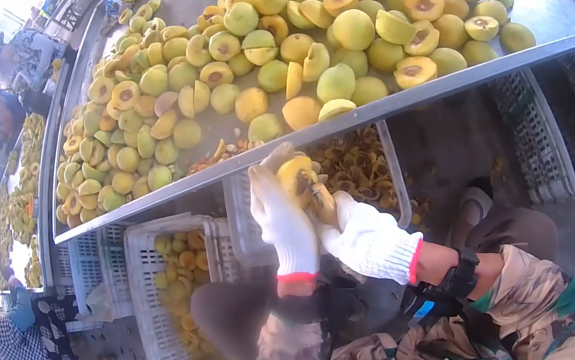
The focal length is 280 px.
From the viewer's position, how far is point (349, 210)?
28.4cm

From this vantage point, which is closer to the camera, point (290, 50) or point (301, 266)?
point (301, 266)

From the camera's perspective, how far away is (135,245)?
2.466 feet

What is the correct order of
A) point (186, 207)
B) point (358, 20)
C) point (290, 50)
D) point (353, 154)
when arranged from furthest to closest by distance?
1. point (186, 207)
2. point (353, 154)
3. point (290, 50)
4. point (358, 20)

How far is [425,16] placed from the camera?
33.6cm

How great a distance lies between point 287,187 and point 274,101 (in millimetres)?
200

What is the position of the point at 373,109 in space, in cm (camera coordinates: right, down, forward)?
(10.5, -8.6, 32.8)

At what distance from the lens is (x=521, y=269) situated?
0.654ft

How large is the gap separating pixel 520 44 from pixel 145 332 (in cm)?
107.4

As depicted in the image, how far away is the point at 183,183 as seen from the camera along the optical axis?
1.407 ft

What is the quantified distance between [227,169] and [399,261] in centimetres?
26.5

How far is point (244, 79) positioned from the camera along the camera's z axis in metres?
0.499

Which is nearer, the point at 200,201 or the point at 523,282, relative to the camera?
the point at 523,282

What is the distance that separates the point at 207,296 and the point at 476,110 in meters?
0.800

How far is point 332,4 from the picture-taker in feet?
1.244

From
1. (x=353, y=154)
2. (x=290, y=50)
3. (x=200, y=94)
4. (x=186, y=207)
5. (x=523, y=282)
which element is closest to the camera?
(x=523, y=282)

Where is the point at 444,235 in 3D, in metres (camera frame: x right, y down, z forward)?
(0.397, 0.149, 0.637)

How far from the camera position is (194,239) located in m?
0.791

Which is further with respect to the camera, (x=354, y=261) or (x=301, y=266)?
(x=301, y=266)

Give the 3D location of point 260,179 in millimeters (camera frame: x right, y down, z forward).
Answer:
(-28, -1, 298)

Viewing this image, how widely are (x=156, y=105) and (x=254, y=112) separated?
0.659 feet

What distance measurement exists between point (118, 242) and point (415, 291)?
981mm

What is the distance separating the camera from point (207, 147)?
1.640 feet
